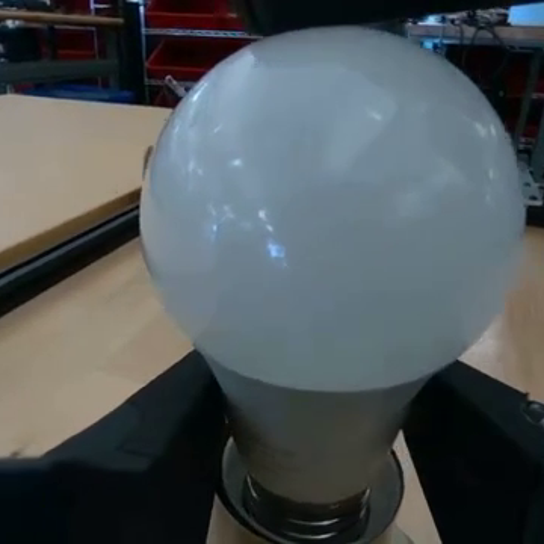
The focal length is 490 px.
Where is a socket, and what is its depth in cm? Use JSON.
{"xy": [307, 506], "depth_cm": 9.5}
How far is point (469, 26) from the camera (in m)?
2.226
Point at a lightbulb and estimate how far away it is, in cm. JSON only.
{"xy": [333, 212], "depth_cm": 5.6}
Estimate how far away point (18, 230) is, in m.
0.408
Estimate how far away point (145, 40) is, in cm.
349.0
